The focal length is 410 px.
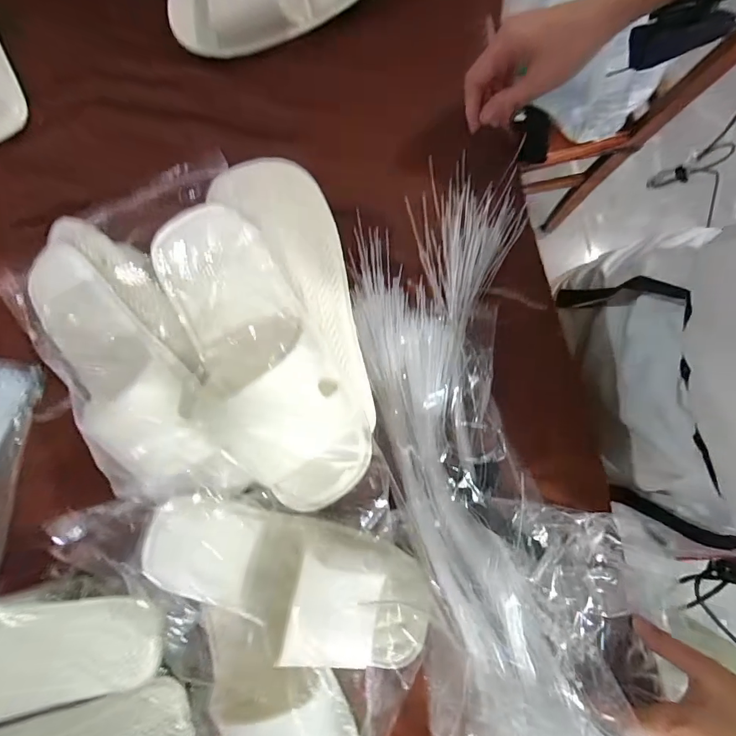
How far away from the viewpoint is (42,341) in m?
0.369

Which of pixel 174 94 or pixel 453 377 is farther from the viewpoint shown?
pixel 174 94

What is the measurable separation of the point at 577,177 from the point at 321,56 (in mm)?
765

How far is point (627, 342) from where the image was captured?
0.433 metres

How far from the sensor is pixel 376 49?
0.456 metres

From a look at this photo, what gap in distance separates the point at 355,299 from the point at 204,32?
333 mm

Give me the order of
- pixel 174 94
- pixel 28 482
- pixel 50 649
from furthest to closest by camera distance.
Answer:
pixel 174 94 → pixel 28 482 → pixel 50 649

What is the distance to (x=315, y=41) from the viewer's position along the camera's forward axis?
456 mm

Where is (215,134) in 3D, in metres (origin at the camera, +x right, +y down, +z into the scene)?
(-0.167, -0.257, 0.452)

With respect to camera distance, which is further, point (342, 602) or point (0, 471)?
point (0, 471)

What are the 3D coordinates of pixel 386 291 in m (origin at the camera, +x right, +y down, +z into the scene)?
(0.019, -0.077, 0.416)

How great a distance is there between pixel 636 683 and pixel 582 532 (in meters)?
0.145

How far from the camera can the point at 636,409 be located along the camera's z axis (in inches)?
16.70

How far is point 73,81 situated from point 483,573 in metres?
0.688

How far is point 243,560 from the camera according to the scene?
0.371 metres

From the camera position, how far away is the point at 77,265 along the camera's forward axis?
0.365 m

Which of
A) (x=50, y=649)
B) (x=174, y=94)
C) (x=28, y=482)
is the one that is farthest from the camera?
(x=174, y=94)

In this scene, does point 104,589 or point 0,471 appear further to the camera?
point 0,471

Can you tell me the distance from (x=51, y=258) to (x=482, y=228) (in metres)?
0.408

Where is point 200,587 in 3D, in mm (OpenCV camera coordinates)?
(-149, 195, 366)

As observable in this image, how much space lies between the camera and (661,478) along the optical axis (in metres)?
0.409

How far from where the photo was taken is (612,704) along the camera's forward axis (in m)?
0.334

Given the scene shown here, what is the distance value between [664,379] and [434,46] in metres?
0.425
